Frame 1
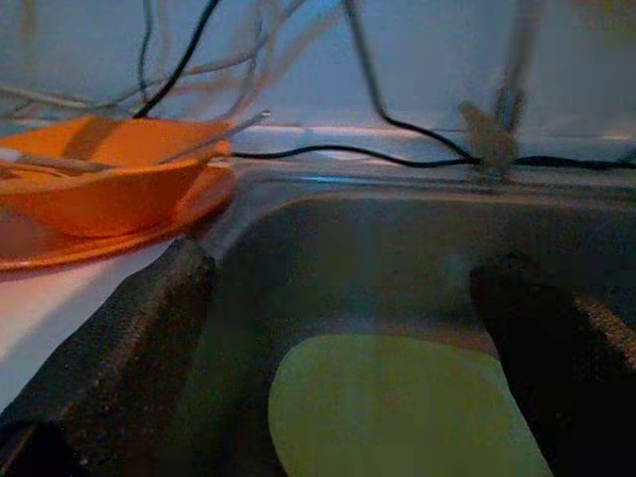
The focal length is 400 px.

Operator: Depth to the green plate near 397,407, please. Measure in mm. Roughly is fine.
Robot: 317 mm
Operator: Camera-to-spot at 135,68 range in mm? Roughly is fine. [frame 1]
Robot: 426 mm
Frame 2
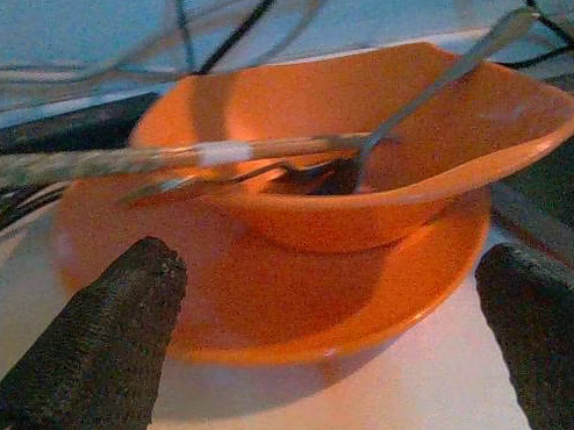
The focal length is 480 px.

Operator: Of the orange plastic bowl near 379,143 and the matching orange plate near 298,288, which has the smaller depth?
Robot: the matching orange plate
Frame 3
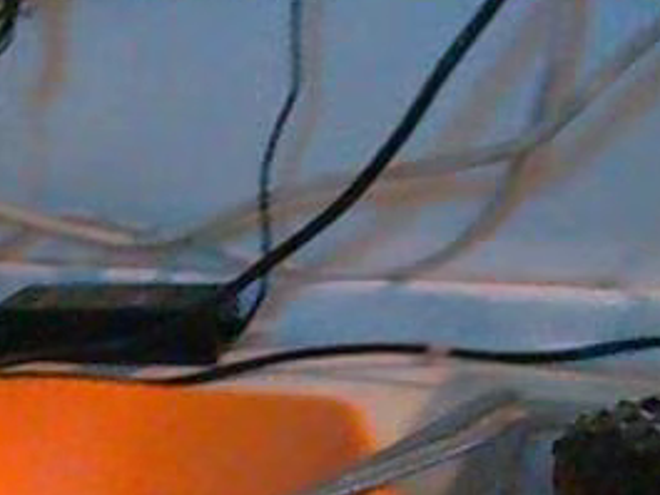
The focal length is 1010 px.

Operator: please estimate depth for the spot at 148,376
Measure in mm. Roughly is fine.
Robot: 490 mm
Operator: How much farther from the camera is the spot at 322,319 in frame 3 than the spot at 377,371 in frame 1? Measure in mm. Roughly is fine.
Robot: 162 mm
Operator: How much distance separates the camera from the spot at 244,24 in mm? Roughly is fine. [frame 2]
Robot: 310 mm
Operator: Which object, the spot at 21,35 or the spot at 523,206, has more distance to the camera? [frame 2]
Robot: the spot at 21,35
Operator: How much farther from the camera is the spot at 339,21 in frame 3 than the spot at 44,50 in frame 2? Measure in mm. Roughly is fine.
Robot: 149 mm
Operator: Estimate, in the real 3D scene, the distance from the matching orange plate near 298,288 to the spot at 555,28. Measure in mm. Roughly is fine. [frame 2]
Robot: 380 mm
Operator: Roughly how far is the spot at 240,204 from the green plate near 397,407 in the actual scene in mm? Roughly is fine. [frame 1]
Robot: 212 mm
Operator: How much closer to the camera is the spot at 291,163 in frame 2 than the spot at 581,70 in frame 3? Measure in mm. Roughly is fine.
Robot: 233 mm
